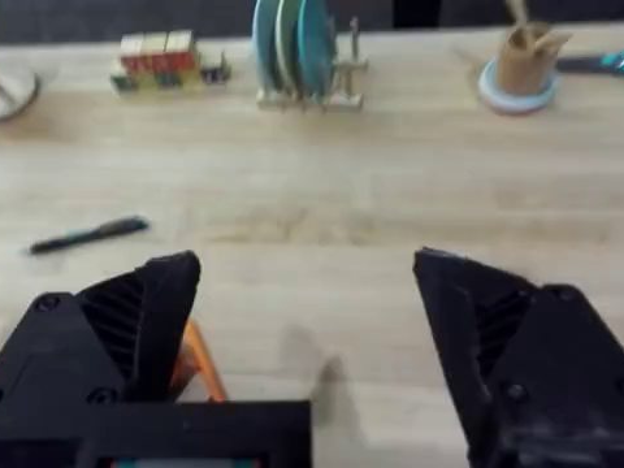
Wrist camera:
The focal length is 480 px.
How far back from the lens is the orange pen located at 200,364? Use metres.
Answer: 0.446
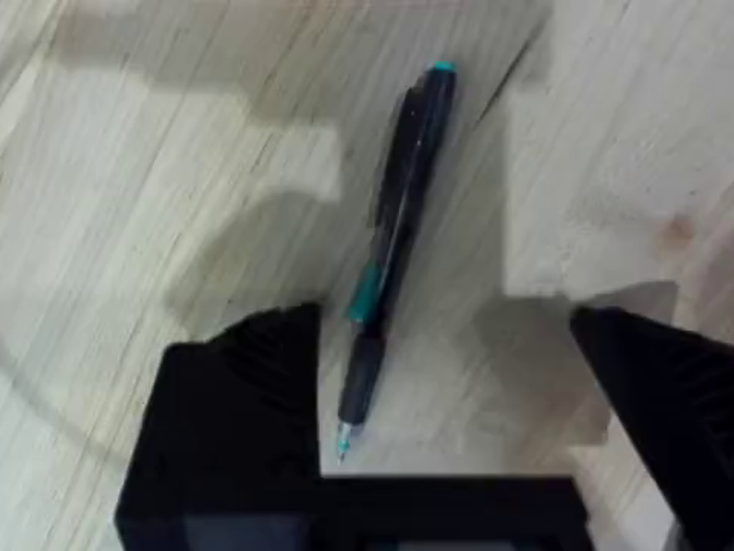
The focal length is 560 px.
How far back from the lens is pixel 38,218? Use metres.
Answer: 0.184
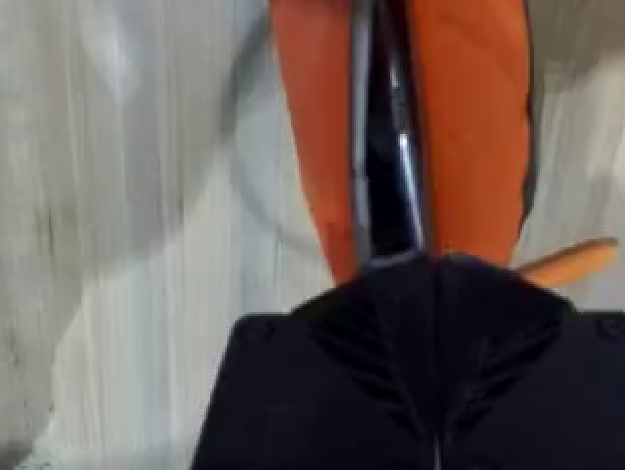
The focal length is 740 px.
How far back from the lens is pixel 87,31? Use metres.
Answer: 0.317
